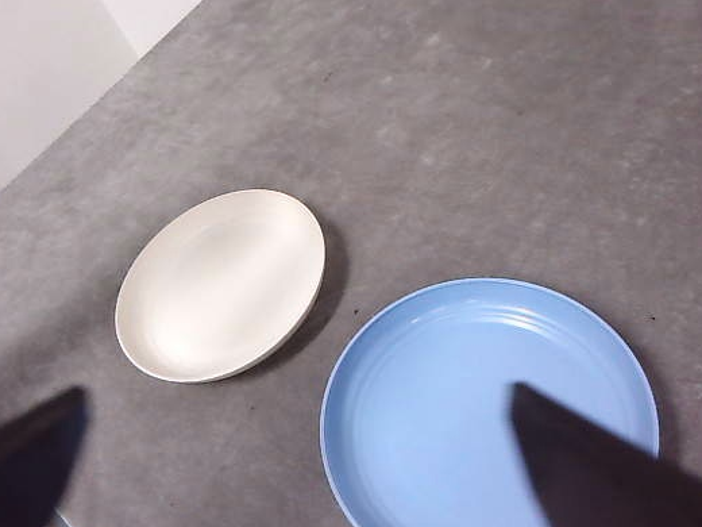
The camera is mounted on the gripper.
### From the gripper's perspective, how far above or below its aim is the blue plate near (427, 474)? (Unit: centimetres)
down: 19 centimeters

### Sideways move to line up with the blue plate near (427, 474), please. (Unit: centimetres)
right: 8 centimeters

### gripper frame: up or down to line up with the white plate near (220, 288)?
down

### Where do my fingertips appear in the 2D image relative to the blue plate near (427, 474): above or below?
above

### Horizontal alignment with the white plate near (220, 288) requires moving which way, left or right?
left

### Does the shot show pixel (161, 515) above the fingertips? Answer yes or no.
no

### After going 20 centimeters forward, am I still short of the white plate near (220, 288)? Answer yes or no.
yes

